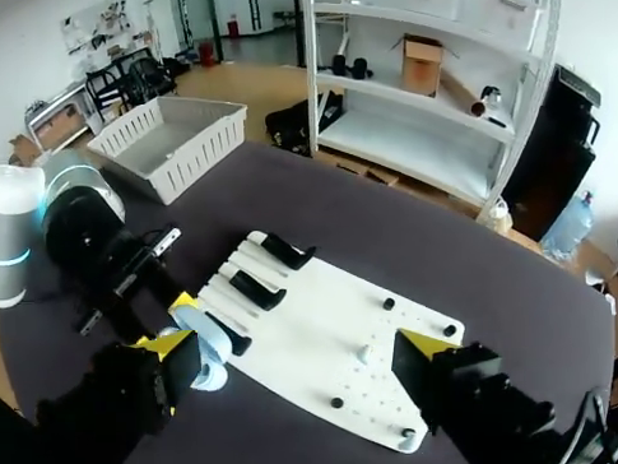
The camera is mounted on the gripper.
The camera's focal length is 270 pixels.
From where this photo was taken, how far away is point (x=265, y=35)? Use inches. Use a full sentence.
The camera is separated from point (x=265, y=35) by 129.5 inches.
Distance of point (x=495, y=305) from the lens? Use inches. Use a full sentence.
The camera is separated from point (x=495, y=305) by 11.2 inches.
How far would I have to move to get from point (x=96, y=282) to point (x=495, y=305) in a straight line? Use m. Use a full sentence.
Between point (x=96, y=282) and point (x=495, y=305), the distance is 0.443 metres.
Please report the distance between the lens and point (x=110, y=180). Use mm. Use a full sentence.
Point (x=110, y=180) has a depth from the camera of 465 millimetres.
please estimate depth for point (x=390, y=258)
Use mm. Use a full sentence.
The depth of point (x=390, y=258) is 337 millimetres.
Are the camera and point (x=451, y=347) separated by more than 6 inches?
no
